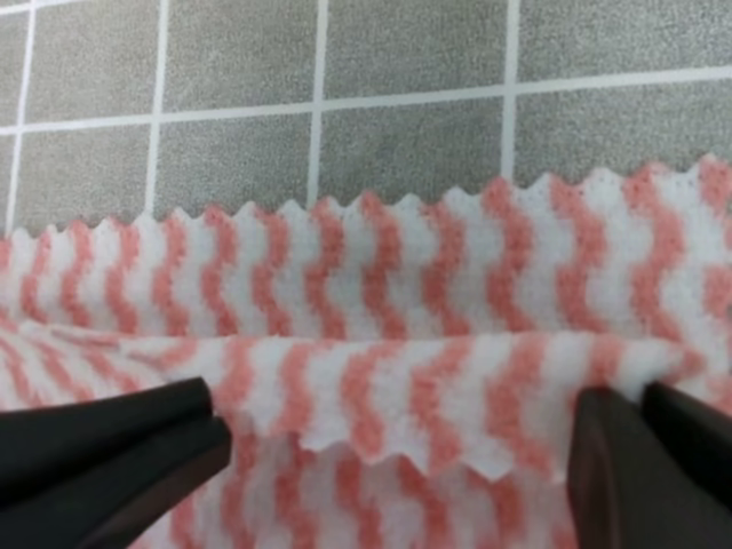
- camera to point <130, 323> distance pls
Answer in cm. Digits only.
= 18
- camera to point <229, 478> distance pls
Answer in cm. Digits only.
= 16
- camera to point <291, 499> distance pls
Answer in cm. Digits only.
= 16
- camera to point <549, 490> distance pls
Answer in cm. Digits only.
= 14
